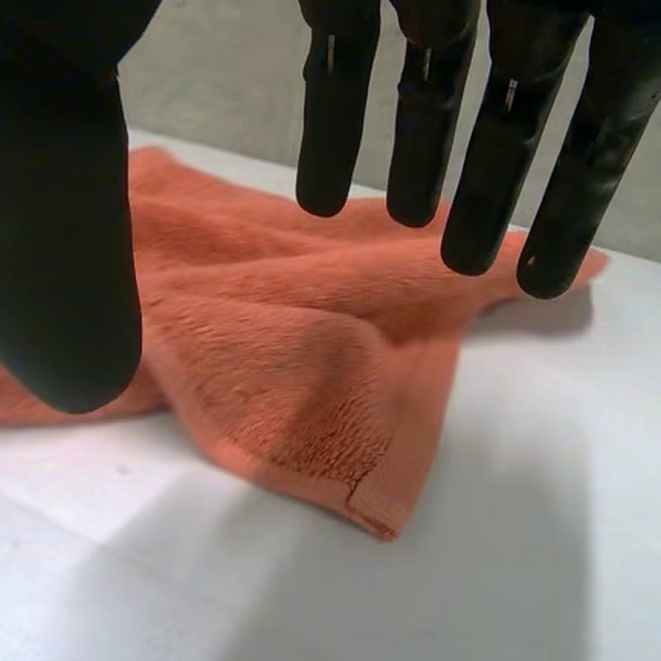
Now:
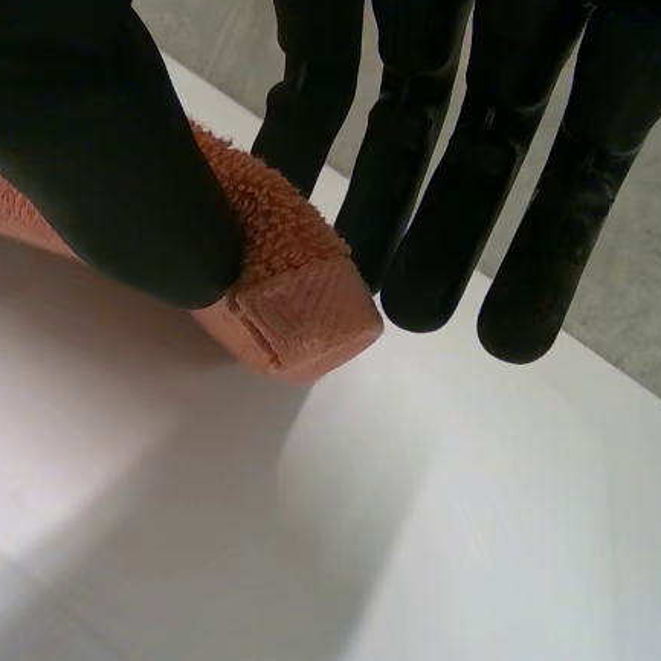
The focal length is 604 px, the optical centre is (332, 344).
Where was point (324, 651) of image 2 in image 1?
out of view
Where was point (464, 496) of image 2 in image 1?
out of view
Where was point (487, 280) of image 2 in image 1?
[651, 263]
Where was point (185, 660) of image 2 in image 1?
out of view
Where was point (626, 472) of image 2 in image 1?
out of view
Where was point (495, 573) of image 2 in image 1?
out of view
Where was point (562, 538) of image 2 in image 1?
out of view
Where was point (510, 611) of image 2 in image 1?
out of view
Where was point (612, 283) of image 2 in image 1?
out of view
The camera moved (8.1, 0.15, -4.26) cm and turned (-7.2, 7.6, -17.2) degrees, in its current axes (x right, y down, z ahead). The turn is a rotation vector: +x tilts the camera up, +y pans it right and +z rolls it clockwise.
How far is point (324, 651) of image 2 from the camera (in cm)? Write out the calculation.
Match in image 1: out of view, so can't triangulate
Estimated depth ≈ 19.4 cm
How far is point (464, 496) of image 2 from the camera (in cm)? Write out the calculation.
Match in image 1: out of view, so can't triangulate
Estimated depth ≈ 29.9 cm
